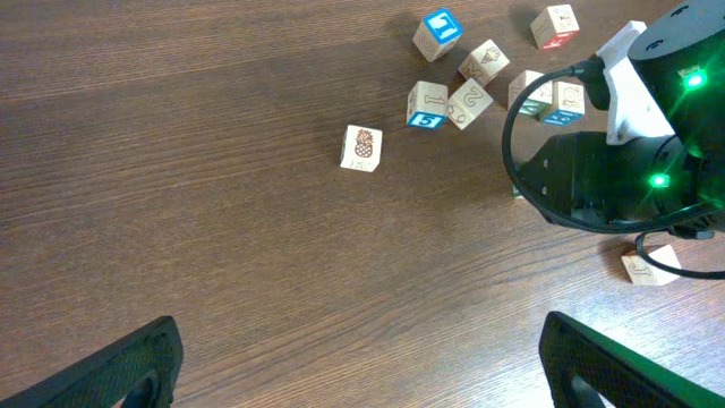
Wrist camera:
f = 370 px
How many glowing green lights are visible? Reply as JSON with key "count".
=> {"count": 2}
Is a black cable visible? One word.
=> Yes
In the end effector's frame, where vertically is the red-faced cube at <555, 26> compared with the gripper's line of pointing?
=> Moving 3 inches up aligns it.
How far to go forward till I'm level with the red-faced cube at <555, 26>?
=> It's 14 inches.
I need the distance from the fingertips to the pineapple-printed cube at <360, 149>.
=> I estimate 9 inches.
Would the gripper have to move left or right to meet the red-faced cube at <555, 26>?
=> From what I can see, right.
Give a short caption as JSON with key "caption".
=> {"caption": "Small printed blocks scattered on a brown wood-grain surface"}
